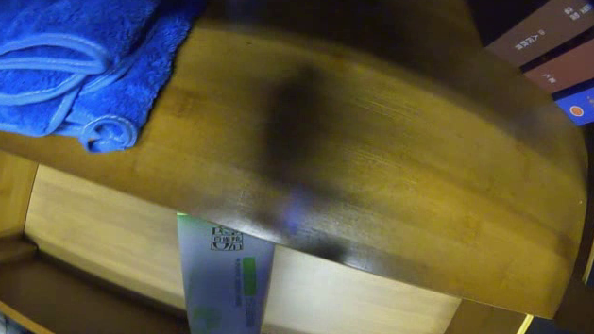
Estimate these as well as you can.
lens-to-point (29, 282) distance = 17.3 cm.
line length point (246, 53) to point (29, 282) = 27.2 cm.
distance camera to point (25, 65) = 10.4 cm.
